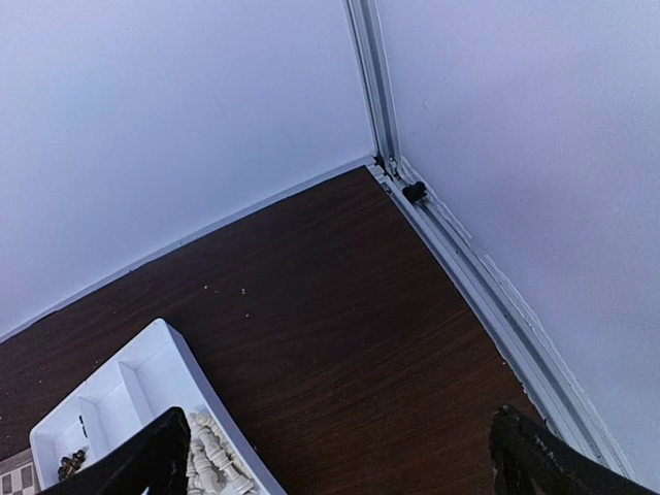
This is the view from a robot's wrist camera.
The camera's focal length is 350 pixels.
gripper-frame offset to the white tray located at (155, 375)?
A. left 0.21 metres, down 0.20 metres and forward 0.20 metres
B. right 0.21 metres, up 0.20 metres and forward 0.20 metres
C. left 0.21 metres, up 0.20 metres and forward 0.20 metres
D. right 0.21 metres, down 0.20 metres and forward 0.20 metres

A.

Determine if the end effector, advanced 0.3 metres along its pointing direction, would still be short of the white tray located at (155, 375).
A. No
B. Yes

A.

